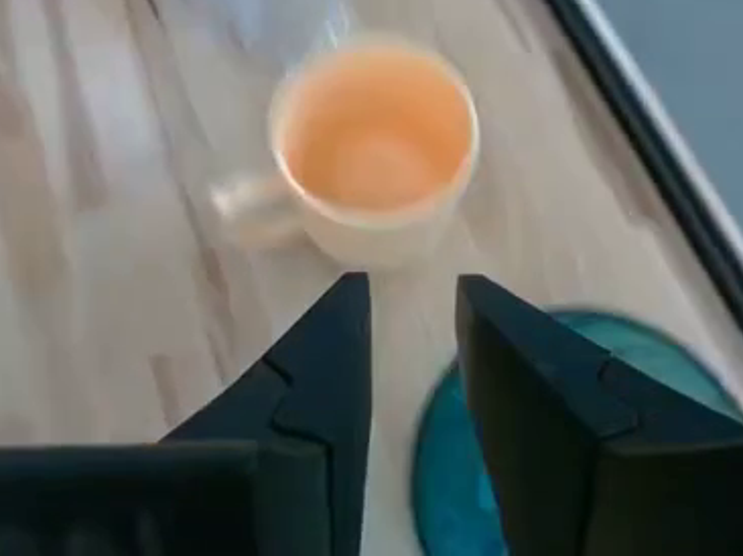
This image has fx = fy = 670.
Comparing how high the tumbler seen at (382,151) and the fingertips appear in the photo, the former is higher.
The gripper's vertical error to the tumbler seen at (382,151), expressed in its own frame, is 5.6 cm down.
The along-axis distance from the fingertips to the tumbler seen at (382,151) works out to 26.4 cm.
